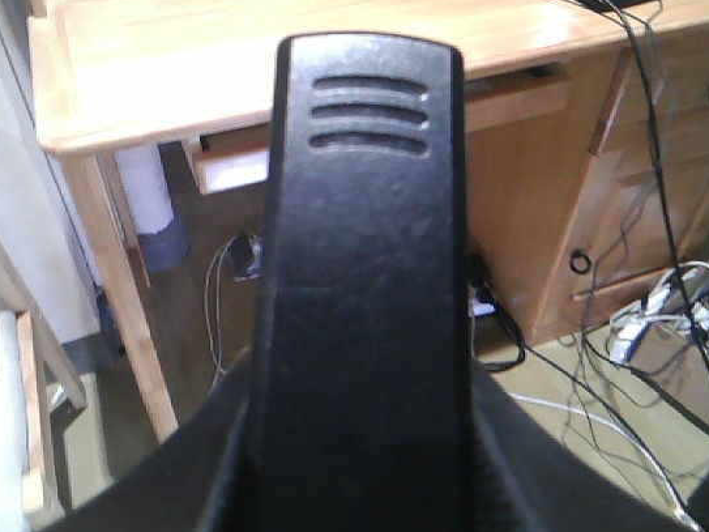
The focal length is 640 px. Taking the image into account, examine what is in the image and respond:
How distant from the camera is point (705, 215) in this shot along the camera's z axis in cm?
131.7

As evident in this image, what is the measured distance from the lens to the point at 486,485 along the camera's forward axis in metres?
0.091

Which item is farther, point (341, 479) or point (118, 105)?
point (118, 105)

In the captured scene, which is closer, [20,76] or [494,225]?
[20,76]

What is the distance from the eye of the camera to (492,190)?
1372 millimetres

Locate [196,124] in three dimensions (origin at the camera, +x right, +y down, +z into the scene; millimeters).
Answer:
(-170, -152, 684)

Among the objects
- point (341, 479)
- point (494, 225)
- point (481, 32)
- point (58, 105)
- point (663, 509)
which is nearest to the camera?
point (341, 479)

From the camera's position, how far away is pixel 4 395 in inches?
31.73

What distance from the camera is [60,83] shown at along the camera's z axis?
0.727 metres

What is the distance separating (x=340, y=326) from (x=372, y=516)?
0.025 m

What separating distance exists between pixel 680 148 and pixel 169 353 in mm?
1071

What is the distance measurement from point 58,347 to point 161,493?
45.05 inches

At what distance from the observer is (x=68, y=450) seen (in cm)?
121.9

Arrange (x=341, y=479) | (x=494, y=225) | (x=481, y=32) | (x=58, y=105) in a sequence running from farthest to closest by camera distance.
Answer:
(x=494, y=225) → (x=481, y=32) → (x=58, y=105) → (x=341, y=479)

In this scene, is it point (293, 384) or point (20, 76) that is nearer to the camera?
point (293, 384)

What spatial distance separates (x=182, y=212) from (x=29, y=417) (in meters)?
0.941

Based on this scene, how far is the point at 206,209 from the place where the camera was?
1703 mm

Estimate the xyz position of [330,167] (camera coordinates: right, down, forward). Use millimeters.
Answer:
(-4, -15, 100)

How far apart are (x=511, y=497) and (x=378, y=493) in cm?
1.7

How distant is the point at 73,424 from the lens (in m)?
1.255

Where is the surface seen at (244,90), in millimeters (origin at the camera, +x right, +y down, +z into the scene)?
(-125, -199, 723)

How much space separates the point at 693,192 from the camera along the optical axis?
1241 millimetres
